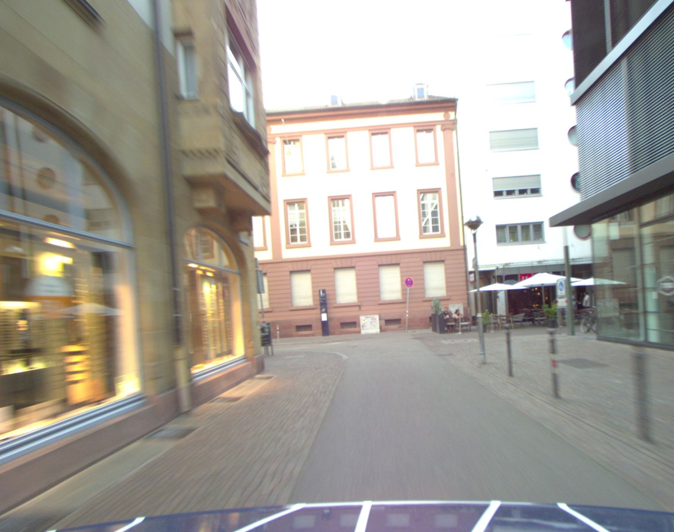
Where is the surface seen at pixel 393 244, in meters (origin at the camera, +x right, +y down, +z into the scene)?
(3.49, -1.26, 23.09)

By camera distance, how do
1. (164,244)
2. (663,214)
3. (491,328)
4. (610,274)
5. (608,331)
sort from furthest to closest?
(610,274)
(491,328)
(608,331)
(663,214)
(164,244)

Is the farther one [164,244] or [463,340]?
[463,340]

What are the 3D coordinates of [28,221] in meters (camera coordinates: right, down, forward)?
(-4.13, -0.55, 5.60)

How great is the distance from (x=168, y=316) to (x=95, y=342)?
973 mm

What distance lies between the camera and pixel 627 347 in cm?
953

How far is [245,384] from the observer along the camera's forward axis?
8.54 meters

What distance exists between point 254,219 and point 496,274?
17482 millimetres

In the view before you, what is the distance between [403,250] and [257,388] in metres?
16.0

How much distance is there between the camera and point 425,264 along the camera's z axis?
22936mm

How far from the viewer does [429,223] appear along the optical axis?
76.4 feet

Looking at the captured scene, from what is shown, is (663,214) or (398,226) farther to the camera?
(398,226)

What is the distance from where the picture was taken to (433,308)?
66.8ft

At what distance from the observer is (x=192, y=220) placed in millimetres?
7132

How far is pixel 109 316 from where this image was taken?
5.41 metres

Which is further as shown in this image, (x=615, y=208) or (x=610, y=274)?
(x=610, y=274)

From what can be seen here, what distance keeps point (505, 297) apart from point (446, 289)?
355 centimetres

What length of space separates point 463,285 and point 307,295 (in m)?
9.54

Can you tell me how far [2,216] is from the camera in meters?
5.25

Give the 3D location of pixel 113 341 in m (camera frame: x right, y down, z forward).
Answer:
(-3.03, 1.06, 5.37)

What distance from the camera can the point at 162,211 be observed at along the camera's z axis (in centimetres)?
606

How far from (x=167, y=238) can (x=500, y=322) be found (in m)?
20.6

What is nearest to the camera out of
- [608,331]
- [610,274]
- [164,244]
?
[164,244]
